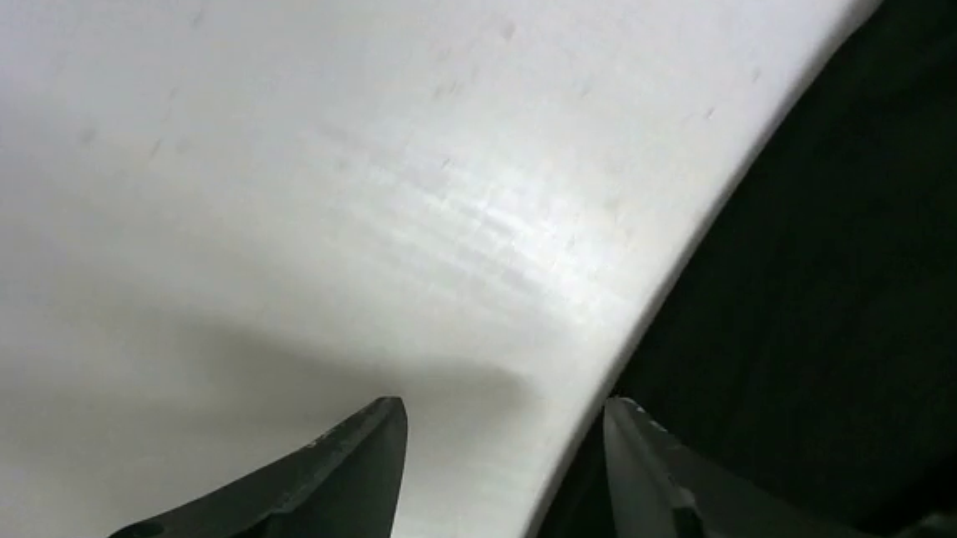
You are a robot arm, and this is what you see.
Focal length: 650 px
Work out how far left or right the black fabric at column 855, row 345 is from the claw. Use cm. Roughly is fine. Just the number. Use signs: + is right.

12

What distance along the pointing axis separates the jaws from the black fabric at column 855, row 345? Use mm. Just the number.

55

